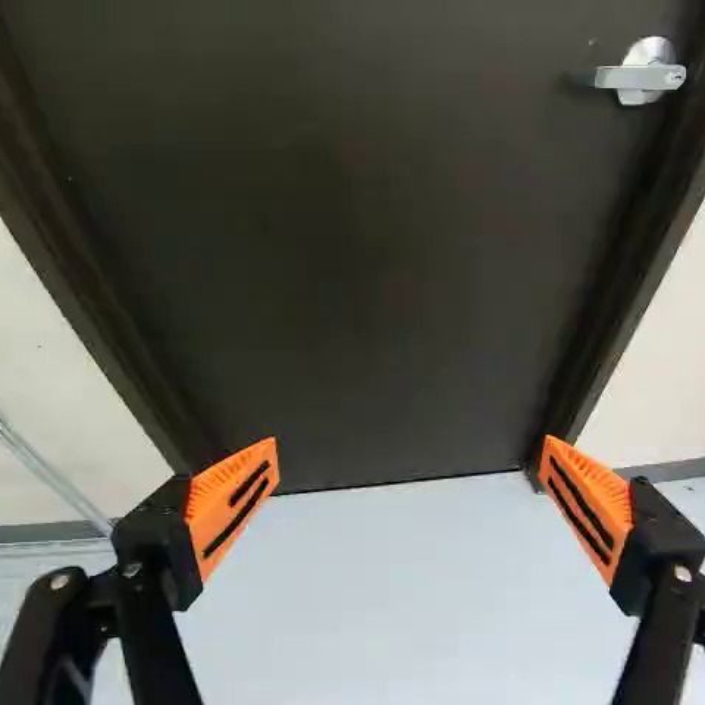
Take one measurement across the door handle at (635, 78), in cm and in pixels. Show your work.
True span ≈ 7.1 cm
Endpoints: (623, 58), (648, 101)
Apparent span = √((648 - 623)² + (101 - 58)²) = 50 px
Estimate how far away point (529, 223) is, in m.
0.617
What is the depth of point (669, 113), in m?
0.522
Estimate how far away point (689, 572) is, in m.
0.107
